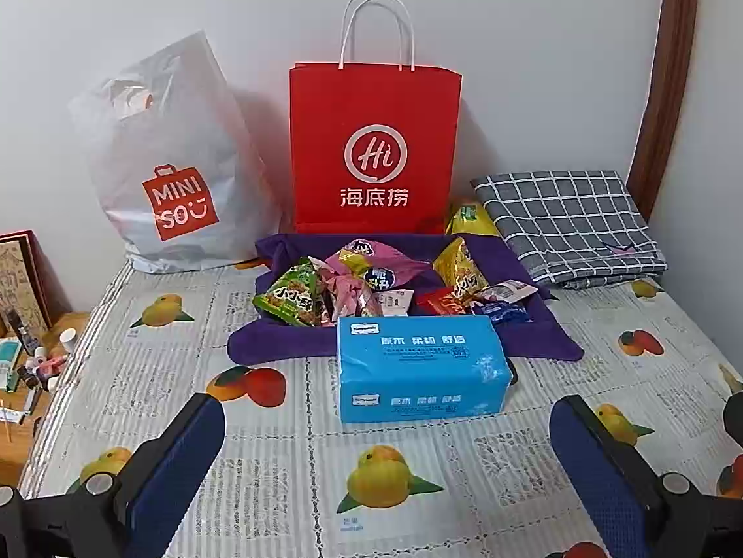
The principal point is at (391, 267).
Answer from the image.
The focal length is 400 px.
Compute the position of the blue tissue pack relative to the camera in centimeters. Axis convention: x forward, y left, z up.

(34.0, -1.3, -7.2)

